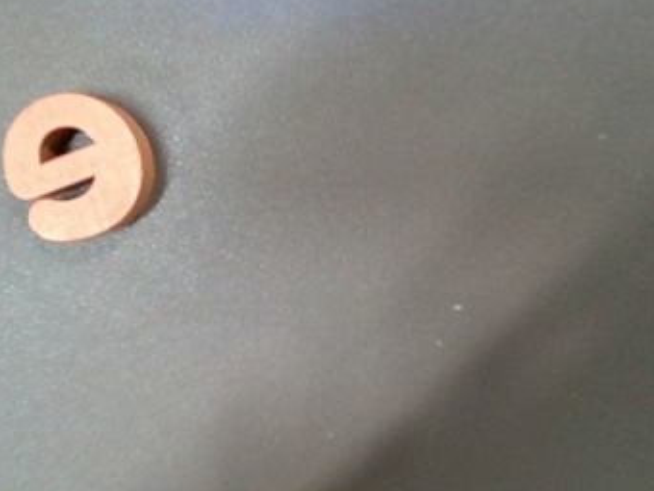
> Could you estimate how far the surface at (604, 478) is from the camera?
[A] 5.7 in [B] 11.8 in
A
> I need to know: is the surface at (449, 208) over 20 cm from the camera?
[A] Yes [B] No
B
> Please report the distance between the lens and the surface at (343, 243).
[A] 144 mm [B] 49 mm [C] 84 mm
A
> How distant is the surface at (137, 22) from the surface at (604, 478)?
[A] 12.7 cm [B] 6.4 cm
A
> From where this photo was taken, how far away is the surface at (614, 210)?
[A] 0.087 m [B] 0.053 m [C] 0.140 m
C
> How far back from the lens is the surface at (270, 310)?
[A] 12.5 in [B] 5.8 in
B
